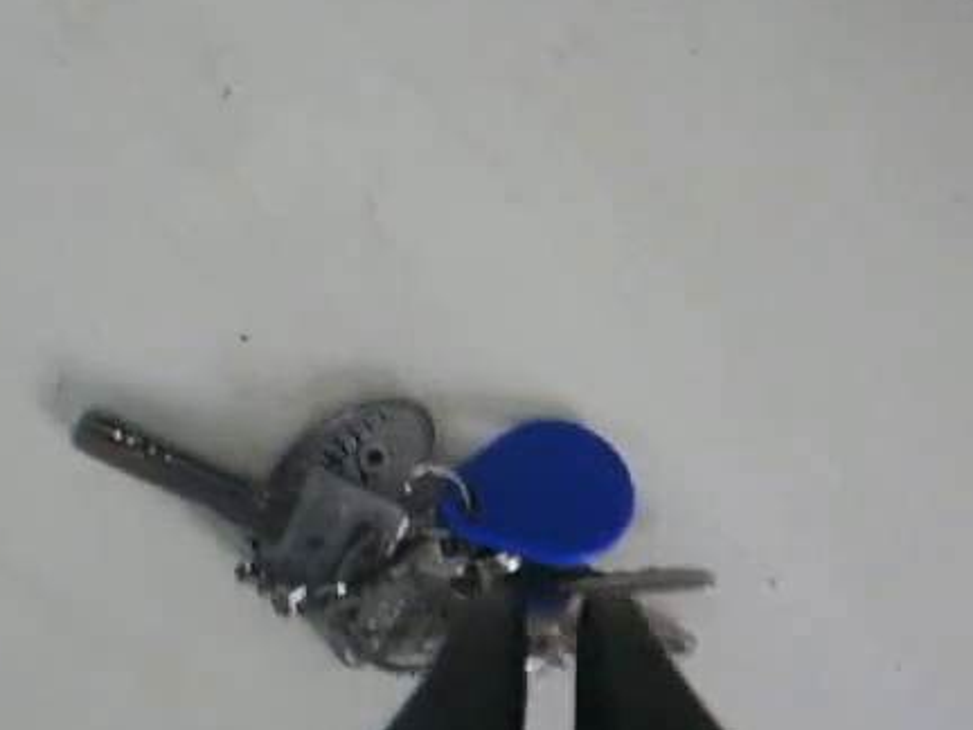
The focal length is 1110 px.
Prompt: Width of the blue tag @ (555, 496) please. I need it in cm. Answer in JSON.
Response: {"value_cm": 3.5}

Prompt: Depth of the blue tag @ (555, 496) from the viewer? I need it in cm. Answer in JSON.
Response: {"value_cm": 21.7}

